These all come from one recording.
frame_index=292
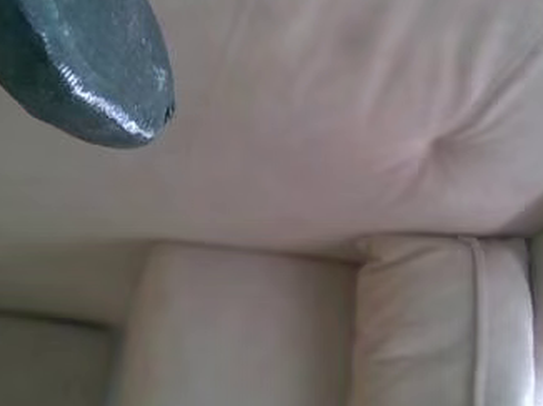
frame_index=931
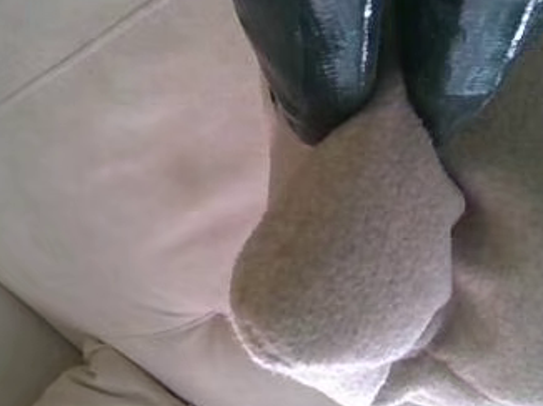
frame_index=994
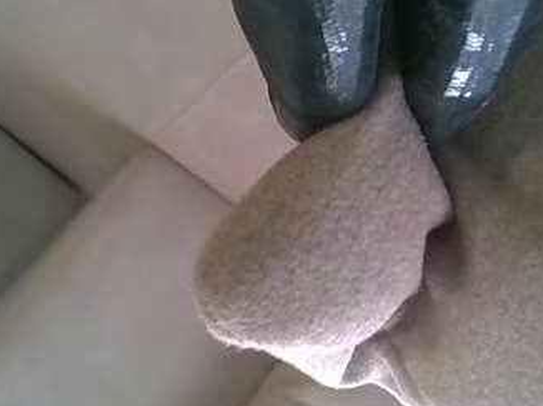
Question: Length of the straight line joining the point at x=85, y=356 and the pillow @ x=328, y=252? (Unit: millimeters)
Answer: 857 mm

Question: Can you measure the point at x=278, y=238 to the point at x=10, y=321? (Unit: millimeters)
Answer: 882 mm

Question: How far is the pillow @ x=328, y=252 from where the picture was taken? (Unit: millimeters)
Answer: 76 mm

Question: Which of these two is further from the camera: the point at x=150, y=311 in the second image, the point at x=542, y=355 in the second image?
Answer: the point at x=150, y=311 in the second image

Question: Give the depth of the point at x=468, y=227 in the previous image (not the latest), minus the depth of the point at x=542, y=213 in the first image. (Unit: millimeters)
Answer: -839 mm

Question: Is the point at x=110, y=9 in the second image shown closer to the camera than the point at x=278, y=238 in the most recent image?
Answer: no

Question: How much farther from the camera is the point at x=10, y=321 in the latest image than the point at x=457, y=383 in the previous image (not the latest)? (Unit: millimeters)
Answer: 763 mm

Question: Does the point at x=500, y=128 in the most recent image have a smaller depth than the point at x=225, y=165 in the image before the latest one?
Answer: yes

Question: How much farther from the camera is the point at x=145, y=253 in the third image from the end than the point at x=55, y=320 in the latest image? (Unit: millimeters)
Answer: 159 mm

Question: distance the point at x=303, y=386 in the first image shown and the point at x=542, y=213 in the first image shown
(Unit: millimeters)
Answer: 429 mm

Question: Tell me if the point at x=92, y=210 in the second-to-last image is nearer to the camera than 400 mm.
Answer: no

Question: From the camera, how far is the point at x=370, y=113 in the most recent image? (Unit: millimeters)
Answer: 80 mm

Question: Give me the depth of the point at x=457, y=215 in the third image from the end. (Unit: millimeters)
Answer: 935 mm

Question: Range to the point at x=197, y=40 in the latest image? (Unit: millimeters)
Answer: 614 mm

